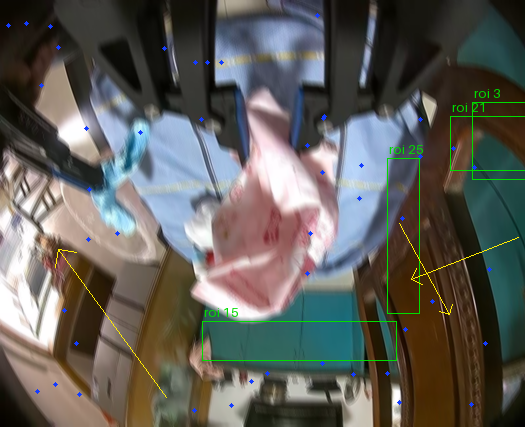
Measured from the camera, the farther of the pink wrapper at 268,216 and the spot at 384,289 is the spot at 384,289.
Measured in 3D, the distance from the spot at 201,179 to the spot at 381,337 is 395 mm.
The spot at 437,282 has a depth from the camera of 129 mm.
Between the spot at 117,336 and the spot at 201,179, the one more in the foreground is the spot at 201,179.
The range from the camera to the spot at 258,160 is 102 mm.
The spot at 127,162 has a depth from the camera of 116 mm.
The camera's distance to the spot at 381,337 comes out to 271 mm.
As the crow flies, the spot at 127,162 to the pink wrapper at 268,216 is 111 mm.
